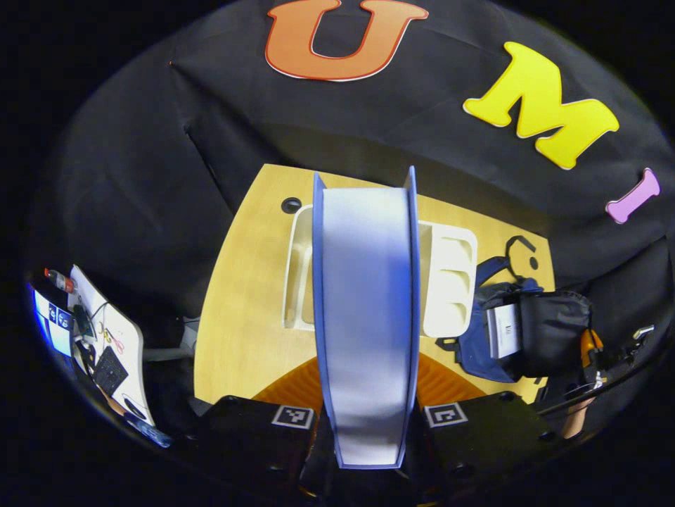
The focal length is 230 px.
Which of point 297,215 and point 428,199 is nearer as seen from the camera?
point 297,215

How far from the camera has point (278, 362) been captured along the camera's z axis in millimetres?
414

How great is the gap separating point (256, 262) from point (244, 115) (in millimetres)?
417

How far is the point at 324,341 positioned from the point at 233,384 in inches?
18.28

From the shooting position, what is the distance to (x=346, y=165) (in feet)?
1.839

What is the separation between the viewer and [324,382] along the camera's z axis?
87 millimetres

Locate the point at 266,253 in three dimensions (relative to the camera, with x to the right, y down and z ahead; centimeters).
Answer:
(-16.5, -0.1, 50.4)

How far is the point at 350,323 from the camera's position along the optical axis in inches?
3.69

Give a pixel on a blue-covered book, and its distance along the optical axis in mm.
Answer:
[365, 310], 94 mm

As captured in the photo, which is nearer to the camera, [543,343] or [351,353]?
[351,353]

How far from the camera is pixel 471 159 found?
0.415 meters

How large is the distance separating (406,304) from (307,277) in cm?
40.5

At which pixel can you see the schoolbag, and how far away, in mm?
[522,331], 405 mm

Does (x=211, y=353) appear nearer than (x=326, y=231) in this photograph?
No

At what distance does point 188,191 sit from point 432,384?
803mm

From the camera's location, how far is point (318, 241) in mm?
98

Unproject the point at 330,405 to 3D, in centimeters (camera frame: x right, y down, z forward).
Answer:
(-0.6, 8.4, 8.5)

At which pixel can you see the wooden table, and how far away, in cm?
[240, 310], 44.5 cm

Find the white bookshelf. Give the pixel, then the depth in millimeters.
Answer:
(448, 284), 360 millimeters

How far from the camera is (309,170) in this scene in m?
0.613

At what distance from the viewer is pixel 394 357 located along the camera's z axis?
0.289 feet
